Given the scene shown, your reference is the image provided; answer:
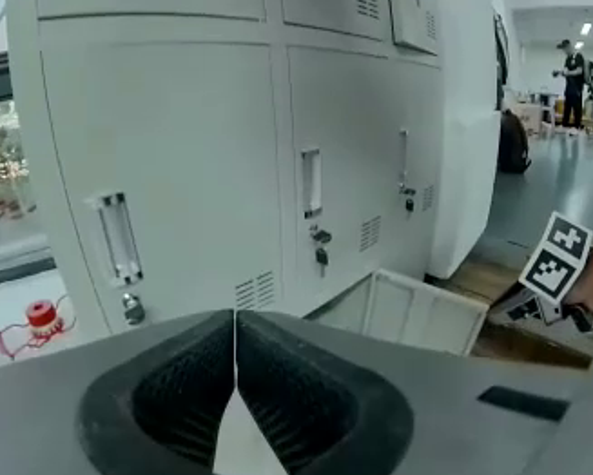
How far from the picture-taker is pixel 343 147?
1.603 ft

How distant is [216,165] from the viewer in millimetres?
318

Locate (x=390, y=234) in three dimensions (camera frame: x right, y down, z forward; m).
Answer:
(0.243, -0.003, 0.721)

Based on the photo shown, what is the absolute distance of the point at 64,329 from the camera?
1.807ft

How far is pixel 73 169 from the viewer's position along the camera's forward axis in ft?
0.666

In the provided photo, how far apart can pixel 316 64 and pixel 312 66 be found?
1.0 cm

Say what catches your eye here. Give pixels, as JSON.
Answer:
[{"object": "open locker door", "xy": [405, 307]}]

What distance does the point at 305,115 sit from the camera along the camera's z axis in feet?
1.309

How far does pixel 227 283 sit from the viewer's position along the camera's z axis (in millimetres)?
393

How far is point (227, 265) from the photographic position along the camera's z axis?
38.2 cm

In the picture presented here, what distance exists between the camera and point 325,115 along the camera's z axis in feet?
1.410

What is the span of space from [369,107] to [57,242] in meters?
0.562

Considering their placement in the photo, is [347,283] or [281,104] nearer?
[281,104]

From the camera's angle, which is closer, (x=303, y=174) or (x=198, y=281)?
(x=198, y=281)

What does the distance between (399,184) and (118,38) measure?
66.7cm

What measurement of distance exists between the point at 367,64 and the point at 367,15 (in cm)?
10.5

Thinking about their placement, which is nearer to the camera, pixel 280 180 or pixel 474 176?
pixel 280 180

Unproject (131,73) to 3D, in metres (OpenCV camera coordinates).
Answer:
(-0.163, -0.164, 0.210)
